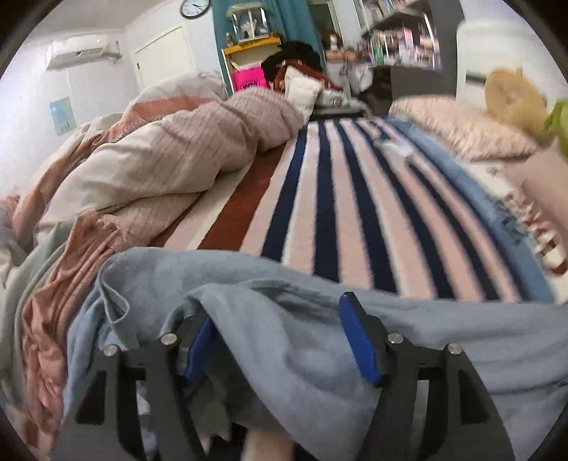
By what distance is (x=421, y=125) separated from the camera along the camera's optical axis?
1.970 feet

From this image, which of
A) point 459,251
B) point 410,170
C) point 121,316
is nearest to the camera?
point 121,316

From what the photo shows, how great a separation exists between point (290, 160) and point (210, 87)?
316 mm

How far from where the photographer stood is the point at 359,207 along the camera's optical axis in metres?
0.335

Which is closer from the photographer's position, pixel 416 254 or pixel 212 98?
pixel 416 254

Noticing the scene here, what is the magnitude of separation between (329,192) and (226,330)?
335 mm

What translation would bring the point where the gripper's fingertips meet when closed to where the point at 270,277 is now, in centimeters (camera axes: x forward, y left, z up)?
(7.1, 1.1, -0.1)

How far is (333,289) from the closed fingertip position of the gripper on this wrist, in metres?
0.093

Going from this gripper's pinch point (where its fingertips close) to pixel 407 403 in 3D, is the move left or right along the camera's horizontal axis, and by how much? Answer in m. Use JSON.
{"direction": "right", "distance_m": 0.035}

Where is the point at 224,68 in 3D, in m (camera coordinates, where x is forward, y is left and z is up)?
(1.871, 0.667, 1.971)

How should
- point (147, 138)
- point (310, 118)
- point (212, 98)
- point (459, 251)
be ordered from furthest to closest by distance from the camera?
point (310, 118), point (212, 98), point (147, 138), point (459, 251)

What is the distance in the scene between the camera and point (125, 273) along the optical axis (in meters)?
0.138

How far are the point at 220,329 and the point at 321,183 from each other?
0.367 metres

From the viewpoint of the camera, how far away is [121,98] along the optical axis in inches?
69.79

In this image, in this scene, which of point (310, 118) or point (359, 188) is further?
point (310, 118)

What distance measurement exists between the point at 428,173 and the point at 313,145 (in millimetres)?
340

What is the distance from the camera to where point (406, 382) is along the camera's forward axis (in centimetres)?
4.9

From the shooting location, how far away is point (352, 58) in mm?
1634

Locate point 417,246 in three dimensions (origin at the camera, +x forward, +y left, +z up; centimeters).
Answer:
(24.6, -17.7, -1.0)

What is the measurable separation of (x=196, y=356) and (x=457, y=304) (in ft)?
0.786

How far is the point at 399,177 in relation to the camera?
15.09 inches

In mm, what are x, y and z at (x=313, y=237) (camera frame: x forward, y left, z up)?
(300, -43, 2)

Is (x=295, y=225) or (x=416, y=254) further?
(x=295, y=225)

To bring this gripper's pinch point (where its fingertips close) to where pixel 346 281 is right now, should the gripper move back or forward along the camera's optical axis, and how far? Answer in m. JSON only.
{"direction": "forward", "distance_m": 0.103}

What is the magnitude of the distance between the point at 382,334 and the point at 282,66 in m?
1.758

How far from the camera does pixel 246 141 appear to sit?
474 millimetres

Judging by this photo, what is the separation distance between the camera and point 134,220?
0.310 meters
